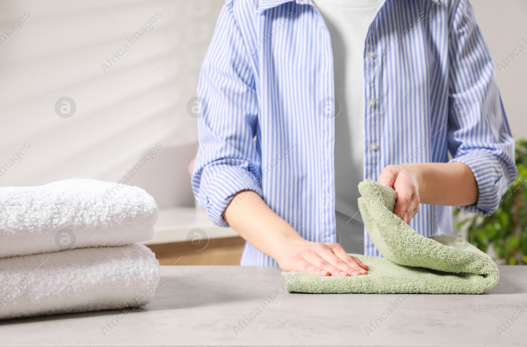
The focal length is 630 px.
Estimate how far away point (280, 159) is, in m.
1.25
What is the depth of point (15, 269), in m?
0.80
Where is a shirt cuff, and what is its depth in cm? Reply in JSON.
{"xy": [485, 180], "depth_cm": 120.1}
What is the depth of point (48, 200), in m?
0.81
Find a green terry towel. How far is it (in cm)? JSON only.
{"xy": [405, 258], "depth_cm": 94.7}
